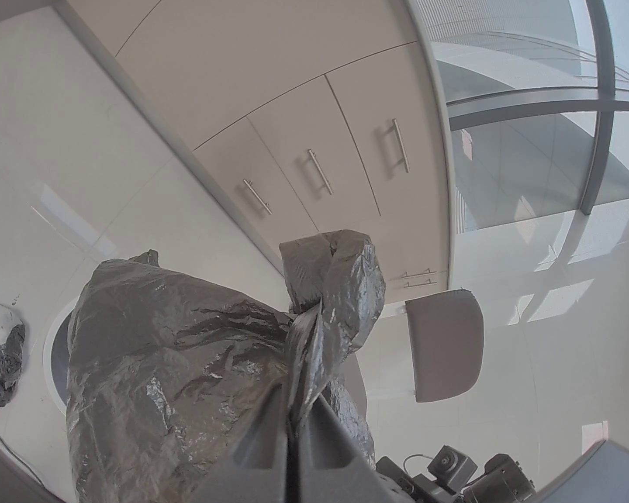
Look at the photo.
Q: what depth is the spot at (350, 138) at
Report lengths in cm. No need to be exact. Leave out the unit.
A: 55
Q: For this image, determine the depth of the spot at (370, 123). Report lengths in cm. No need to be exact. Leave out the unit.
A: 51
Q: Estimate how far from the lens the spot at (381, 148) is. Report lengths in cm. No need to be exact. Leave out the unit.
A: 56
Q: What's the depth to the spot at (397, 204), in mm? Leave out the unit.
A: 687
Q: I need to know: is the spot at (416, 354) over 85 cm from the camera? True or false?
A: False.
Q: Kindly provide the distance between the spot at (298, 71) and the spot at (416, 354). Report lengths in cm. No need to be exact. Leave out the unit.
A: 77
